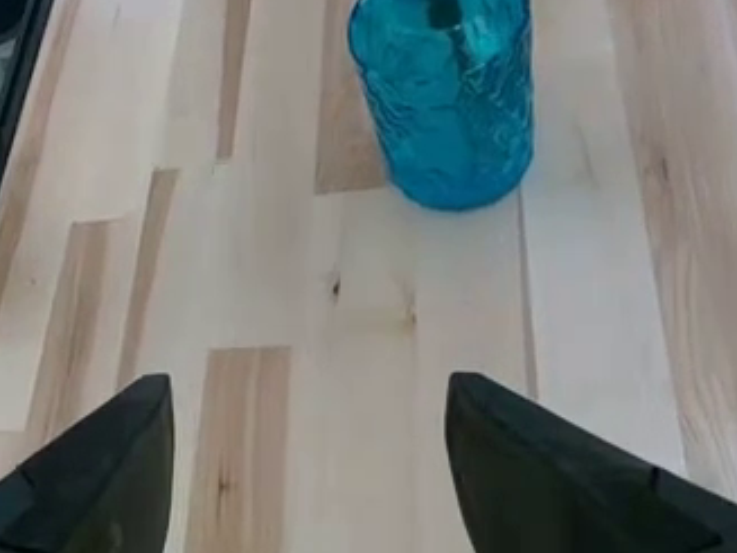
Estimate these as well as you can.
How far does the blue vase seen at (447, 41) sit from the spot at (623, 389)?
From the spot at (623, 389) to the blue vase seen at (447, 41) it is 137 mm.
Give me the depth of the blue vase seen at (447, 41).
The camera sees the blue vase seen at (447, 41) at a depth of 248 mm.
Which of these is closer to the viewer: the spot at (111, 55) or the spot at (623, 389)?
In the comparison between the spot at (111, 55) and the spot at (623, 389), the closer to the camera is the spot at (623, 389).
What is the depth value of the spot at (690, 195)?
The depth at the spot at (690, 195) is 307 mm.
